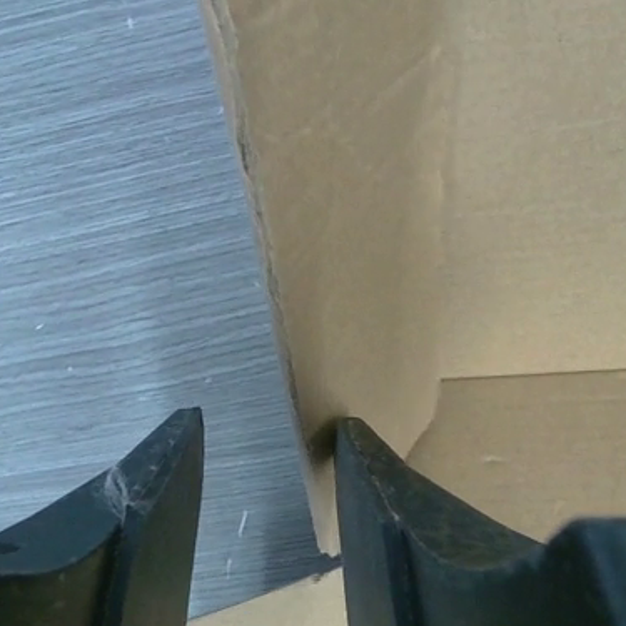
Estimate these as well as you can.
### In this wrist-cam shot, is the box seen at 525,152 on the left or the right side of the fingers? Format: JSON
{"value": "right"}

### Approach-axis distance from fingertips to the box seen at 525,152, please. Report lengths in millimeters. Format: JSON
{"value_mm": 131}

